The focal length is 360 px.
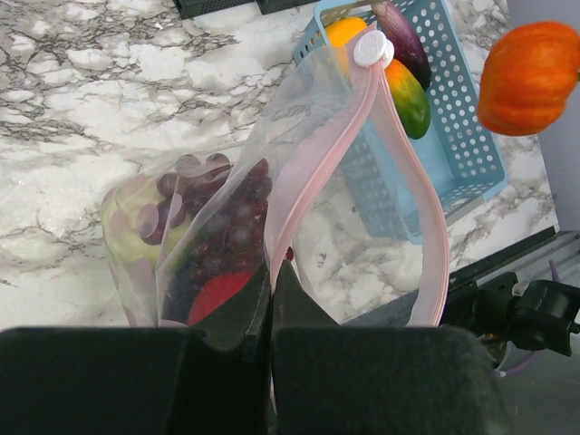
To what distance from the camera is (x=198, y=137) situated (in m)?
0.403

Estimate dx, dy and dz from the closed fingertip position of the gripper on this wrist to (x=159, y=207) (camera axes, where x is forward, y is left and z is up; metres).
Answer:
(0.091, 0.084, 0.028)

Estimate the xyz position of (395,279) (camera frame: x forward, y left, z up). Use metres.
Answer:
(0.507, -0.147, -0.082)

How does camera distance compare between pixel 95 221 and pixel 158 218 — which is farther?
pixel 95 221

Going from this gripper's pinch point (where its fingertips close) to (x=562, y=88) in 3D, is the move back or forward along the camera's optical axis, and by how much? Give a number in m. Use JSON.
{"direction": "forward", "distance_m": 0.093}

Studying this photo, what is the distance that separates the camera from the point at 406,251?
51.9 cm

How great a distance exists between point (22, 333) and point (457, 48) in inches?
22.15

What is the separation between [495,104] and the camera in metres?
0.269

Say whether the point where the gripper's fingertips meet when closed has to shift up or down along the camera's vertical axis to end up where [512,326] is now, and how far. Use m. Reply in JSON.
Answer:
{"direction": "down", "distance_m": 0.124}

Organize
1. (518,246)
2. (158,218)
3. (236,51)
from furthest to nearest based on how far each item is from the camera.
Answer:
(518,246)
(236,51)
(158,218)

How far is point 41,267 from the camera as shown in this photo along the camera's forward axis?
332mm

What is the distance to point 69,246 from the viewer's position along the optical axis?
343 millimetres

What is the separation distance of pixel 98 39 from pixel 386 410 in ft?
1.469

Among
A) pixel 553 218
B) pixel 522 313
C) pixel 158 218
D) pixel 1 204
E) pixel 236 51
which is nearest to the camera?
pixel 158 218

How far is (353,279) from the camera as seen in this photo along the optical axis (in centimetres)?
47.7

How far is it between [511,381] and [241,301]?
0.674 m

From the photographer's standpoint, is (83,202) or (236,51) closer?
(83,202)

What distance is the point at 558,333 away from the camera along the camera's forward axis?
42.6 cm

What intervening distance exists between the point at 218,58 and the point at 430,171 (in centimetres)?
34.3

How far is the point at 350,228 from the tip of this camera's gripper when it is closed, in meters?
0.341

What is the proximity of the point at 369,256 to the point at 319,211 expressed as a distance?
0.322 feet

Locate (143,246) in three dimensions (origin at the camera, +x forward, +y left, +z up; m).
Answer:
(0.234, 0.099, -0.016)

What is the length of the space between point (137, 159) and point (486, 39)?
0.627 metres

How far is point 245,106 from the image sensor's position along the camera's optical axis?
42.9 centimetres

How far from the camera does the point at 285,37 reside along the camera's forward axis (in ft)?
1.504

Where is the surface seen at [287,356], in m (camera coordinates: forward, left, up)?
(0.032, 0.000, -0.012)

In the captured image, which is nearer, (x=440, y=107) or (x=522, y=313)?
(x=522, y=313)
